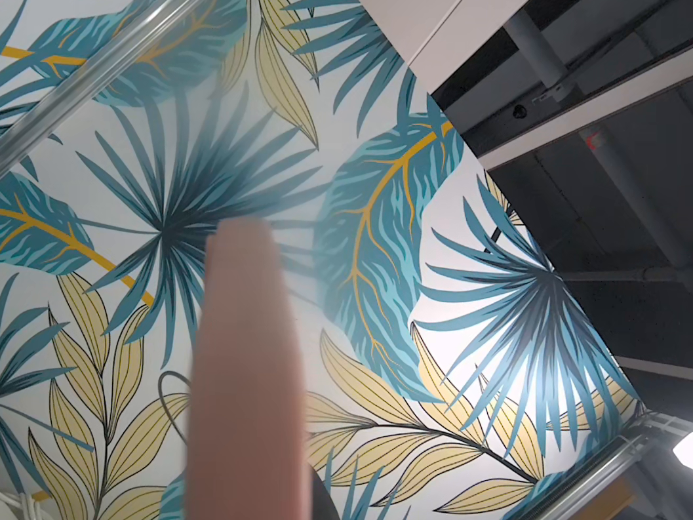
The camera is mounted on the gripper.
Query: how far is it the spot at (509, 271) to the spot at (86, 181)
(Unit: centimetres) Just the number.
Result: 72.7
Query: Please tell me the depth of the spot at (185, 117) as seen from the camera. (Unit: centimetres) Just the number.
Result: 72.0
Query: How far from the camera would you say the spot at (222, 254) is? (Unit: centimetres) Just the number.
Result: 8.1
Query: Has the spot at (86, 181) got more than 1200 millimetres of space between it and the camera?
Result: No.
